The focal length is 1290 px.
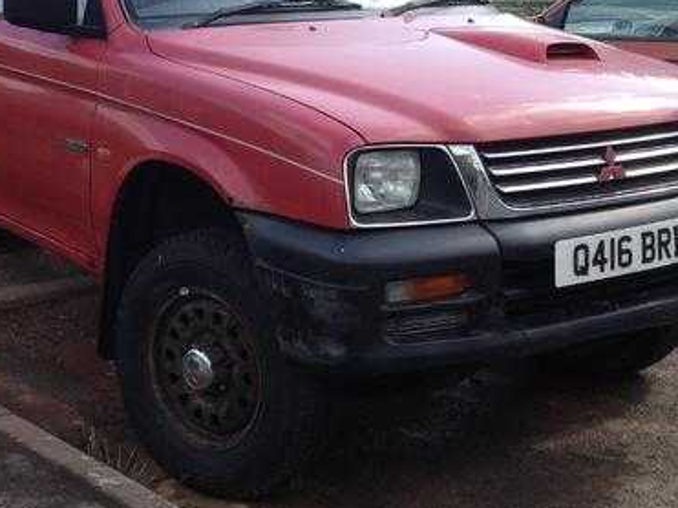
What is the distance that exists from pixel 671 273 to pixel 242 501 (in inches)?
59.6

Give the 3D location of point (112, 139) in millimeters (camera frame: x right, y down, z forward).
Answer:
(-766, -386, 4323)

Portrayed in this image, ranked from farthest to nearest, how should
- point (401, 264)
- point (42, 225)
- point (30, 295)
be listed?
point (30, 295) → point (42, 225) → point (401, 264)

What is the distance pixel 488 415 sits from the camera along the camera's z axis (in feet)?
16.2

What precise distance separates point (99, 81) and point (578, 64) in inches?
63.8

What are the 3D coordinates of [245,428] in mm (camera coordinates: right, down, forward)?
(-286, 532, 3967)

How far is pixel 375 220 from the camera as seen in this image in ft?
11.5

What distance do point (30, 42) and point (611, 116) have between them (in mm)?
2242

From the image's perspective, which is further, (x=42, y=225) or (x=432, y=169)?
(x=42, y=225)

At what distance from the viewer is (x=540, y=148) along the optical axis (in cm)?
375

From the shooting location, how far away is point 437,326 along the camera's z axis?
3.55 meters

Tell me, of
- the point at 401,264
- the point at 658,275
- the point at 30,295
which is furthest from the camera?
the point at 30,295

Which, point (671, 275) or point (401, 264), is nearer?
point (401, 264)

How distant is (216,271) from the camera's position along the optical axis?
12.6 ft

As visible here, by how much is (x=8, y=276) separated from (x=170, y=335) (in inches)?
106

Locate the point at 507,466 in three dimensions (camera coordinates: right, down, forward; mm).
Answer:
(570, 723, 4484)

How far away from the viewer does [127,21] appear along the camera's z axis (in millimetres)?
4452

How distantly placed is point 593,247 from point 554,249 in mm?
162

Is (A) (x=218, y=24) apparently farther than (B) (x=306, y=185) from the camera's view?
Yes

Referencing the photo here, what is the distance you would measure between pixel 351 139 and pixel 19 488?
1547 mm

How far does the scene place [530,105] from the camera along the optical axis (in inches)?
149

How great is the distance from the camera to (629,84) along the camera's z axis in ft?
13.8

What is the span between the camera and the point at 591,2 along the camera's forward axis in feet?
25.5
